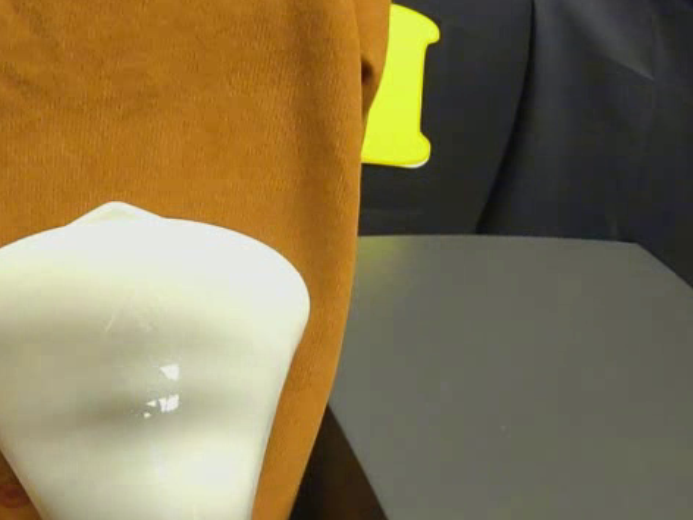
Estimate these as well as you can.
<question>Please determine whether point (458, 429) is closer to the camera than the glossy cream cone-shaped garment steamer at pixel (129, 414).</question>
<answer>no</answer>
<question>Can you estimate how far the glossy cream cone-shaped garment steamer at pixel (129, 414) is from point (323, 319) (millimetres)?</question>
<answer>72</answer>
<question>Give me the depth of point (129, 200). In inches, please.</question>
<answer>4.4</answer>
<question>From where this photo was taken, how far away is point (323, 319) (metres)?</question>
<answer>0.151</answer>
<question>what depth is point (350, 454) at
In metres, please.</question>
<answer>0.170</answer>
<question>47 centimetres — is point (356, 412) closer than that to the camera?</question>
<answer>yes</answer>
